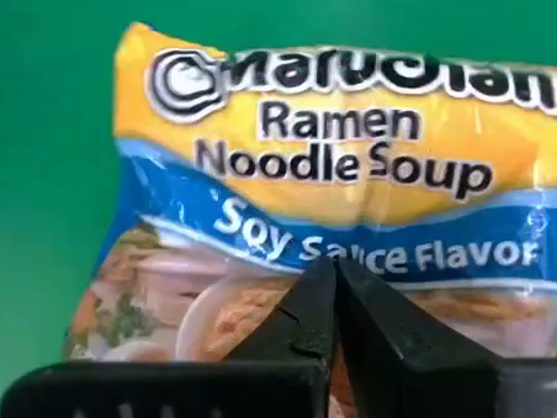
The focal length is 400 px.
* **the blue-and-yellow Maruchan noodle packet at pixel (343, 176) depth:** 0.097 meters
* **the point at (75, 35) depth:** 0.155 meters
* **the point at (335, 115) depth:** 0.097 meters
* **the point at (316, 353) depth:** 0.060 meters
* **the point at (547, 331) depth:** 0.090 meters
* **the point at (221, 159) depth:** 0.101 meters
